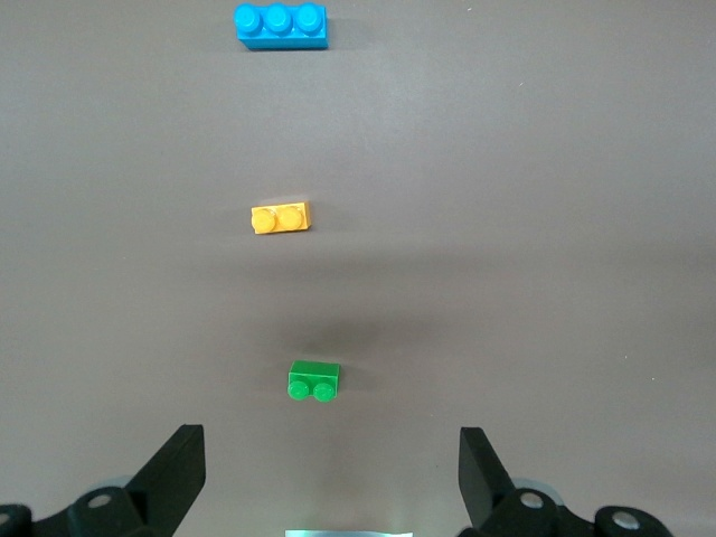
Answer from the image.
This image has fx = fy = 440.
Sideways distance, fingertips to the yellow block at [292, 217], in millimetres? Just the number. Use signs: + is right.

-71

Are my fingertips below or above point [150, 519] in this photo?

above

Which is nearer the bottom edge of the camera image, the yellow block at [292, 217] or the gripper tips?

the gripper tips

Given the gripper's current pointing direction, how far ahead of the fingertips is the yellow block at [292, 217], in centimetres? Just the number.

35.4

